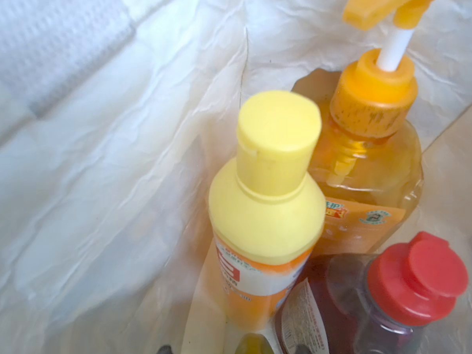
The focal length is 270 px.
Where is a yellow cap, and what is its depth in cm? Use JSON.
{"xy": [278, 117], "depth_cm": 8.3}
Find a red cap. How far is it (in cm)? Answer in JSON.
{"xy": [417, 278], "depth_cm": 9.4}
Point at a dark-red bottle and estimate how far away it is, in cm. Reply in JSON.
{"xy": [360, 308], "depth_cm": 12.3}
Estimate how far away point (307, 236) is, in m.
0.11
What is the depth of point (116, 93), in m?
0.08
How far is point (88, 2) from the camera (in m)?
0.06
